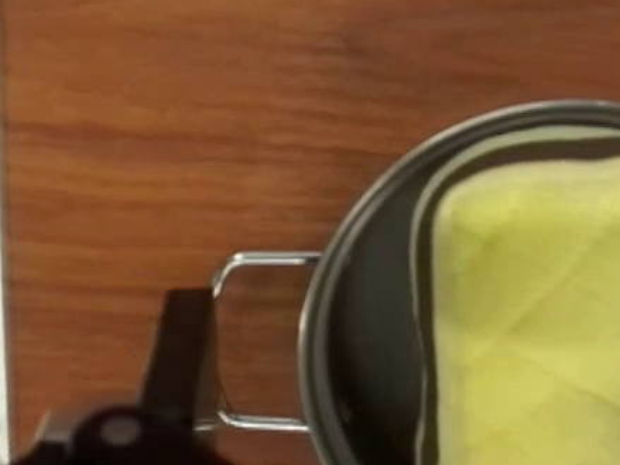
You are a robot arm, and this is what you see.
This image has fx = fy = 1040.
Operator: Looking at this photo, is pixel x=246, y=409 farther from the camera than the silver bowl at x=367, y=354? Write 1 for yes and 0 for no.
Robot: 1
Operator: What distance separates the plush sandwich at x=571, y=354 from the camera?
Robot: 16.6 cm
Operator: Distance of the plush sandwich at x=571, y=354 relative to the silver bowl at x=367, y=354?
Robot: 4.5 cm
